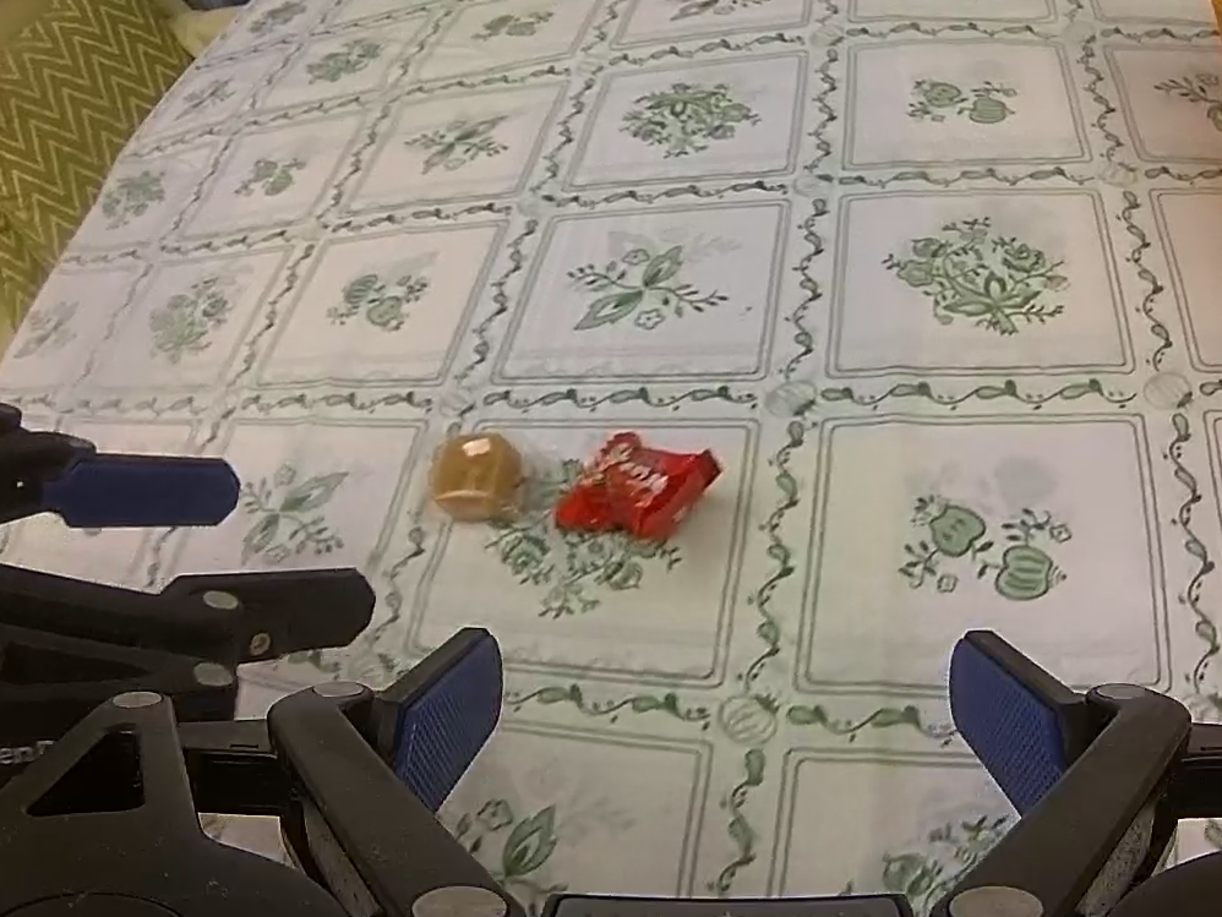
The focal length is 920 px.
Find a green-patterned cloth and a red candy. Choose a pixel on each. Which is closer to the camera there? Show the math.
Green-patterned cloth: at (17, 145), depth ≈ 86.2 cm
Red candy: at (637, 487), depth ≈ 21.5 cm
Comparison: 21.5 < 86.2
Closer: red candy
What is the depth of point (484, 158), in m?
0.344
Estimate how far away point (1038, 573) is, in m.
0.201
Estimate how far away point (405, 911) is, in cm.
5.6
